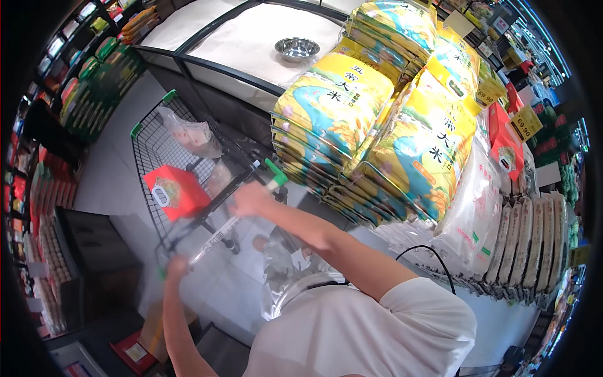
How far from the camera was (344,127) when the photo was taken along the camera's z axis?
1.805 feet

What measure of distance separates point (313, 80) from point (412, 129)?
1.173 ft

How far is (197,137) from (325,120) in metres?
0.567

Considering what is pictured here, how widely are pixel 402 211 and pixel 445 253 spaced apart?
431mm

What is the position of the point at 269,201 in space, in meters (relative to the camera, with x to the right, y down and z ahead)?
(-0.075, 0.013, 0.470)

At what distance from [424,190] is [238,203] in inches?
19.63

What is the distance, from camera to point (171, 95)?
0.819 m

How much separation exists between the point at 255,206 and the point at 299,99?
36.0cm

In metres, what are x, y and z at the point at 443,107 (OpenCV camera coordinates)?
(0.445, -0.273, 0.430)

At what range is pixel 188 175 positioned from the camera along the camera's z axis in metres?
0.974

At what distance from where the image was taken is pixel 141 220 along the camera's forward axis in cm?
125.6

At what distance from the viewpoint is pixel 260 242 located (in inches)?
57.18

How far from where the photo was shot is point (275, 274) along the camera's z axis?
0.734 meters

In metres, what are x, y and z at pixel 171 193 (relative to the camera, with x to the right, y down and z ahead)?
(-0.543, -0.010, 0.692)

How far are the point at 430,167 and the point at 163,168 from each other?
1.041 m

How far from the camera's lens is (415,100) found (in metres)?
0.460

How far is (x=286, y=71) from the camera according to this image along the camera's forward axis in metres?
0.776

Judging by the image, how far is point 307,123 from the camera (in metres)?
0.568
